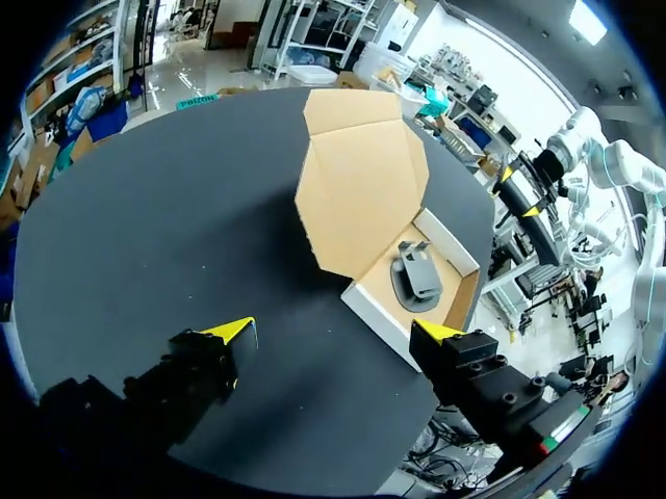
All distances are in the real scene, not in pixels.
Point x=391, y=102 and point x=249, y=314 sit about 302 millimetres from each other.
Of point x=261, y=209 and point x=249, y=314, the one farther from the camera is point x=261, y=209.
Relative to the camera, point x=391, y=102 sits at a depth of 237 millimetres.
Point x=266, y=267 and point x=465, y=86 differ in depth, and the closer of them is point x=266, y=267.
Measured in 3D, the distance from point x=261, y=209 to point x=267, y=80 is 2989 millimetres.
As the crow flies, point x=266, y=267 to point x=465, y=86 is 5066 millimetres.
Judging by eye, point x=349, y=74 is 1527 millimetres from the camera.
